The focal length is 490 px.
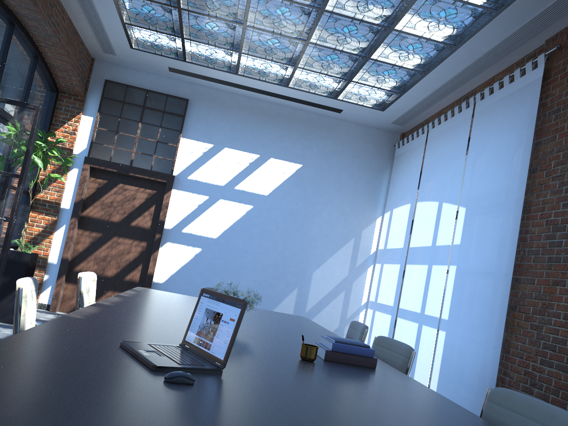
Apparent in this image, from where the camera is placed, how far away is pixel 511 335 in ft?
14.8

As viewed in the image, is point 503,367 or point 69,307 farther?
point 69,307

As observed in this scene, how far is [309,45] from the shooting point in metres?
6.01

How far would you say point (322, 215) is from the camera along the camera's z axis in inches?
325

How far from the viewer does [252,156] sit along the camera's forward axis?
26.7 feet

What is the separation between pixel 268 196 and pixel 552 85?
454 centimetres

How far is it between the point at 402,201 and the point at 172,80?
4173mm

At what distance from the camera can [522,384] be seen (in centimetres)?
422

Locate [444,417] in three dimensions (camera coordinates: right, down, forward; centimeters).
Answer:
(59, 68, 181)

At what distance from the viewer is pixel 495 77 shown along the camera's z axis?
5808mm

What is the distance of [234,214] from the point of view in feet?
26.4

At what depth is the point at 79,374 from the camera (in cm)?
146

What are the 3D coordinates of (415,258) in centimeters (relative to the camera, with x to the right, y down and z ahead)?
(180, 36, 672)

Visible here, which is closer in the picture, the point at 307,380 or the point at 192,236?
the point at 307,380

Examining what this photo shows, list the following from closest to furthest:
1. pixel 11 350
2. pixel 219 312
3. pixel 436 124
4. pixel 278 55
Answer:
pixel 11 350, pixel 219 312, pixel 278 55, pixel 436 124

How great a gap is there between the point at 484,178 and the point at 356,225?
10.4ft

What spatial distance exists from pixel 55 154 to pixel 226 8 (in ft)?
9.83

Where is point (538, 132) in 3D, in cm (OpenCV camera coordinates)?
(244, -96, 472)

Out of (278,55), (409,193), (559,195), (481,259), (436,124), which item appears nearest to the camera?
(559,195)

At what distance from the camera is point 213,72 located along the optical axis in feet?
24.3

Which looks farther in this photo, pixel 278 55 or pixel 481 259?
pixel 278 55

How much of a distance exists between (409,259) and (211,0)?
13.7ft

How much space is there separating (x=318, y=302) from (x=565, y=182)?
465 centimetres
